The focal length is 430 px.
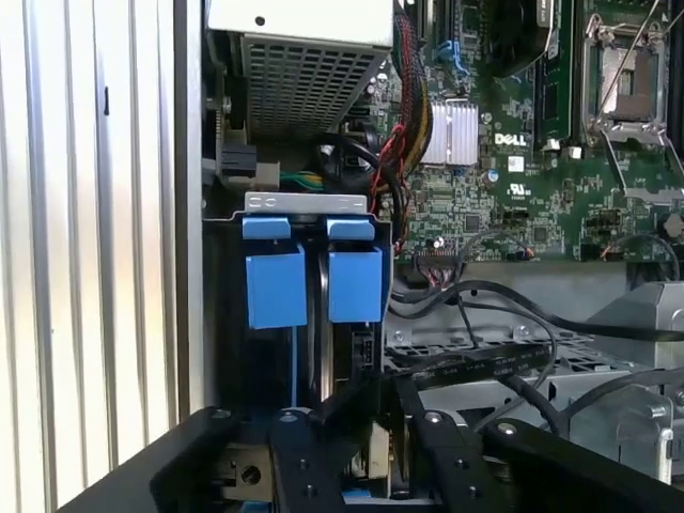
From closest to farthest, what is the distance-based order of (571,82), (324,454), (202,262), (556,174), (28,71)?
1. (324,454)
2. (202,262)
3. (28,71)
4. (571,82)
5. (556,174)

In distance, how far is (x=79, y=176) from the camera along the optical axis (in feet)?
0.90

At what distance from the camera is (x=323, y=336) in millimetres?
161

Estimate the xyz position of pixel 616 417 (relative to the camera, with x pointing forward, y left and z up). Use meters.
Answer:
(0.213, -0.140, -0.079)

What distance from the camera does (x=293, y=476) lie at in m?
0.08

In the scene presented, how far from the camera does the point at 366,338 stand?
16.4cm

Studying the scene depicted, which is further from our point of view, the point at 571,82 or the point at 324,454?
the point at 571,82

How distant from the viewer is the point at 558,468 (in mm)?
87

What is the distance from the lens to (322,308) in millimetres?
161

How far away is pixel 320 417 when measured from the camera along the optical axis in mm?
120

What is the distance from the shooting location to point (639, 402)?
199mm

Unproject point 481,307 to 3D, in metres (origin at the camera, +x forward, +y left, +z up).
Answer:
(0.329, -0.109, -0.035)

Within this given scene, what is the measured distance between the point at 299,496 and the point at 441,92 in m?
0.29

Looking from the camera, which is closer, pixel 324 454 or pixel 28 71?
pixel 324 454

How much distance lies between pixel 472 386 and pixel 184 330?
16.4cm

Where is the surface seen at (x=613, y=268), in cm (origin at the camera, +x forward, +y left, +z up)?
(35.6, -23.2, -0.6)

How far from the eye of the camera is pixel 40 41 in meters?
0.27

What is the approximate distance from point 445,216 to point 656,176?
194 millimetres

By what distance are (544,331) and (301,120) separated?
24.8cm

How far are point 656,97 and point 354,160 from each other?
0.28 meters

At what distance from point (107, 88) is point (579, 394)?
0.35 meters

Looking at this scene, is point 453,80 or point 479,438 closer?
point 479,438

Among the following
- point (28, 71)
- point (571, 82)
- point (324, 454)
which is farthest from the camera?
point (571, 82)
